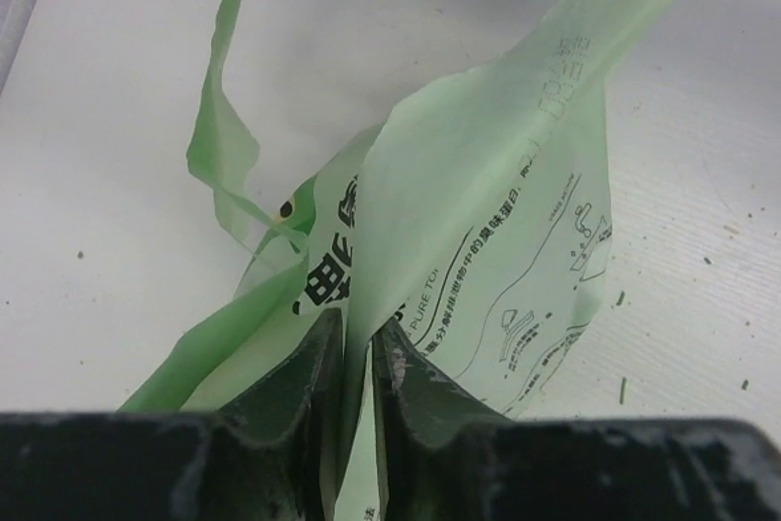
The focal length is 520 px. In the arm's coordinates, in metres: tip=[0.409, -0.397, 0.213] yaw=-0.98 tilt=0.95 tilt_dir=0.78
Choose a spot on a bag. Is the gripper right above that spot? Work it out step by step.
Bag: at (476, 233)
Where the gripper would land: (437, 295)
Gap right in the image ~ 0.033 m
Gap up in the image ~ 0.025 m
Image right, in the arm's axes = (cos(yaw), sin(yaw)) = (cos(-0.98), sin(-0.98)) = (0.557, -0.830)
Image up, in the arm's axes = (-sin(yaw), cos(yaw)) = (0.830, 0.557)
Move = gap right * image right + gap up * image up = 0.033 * (0.557, -0.830) + 0.025 * (0.830, 0.557) = (0.039, -0.013) m
New position = tip + move = (0.409, -0.397) + (0.039, -0.013) = (0.448, -0.410) m
Length of the move = sqrt(0.039**2 + (-0.013)**2) = 0.041 m
Lined up (within 0.02 m)? 0.041 >= 0.02, so no
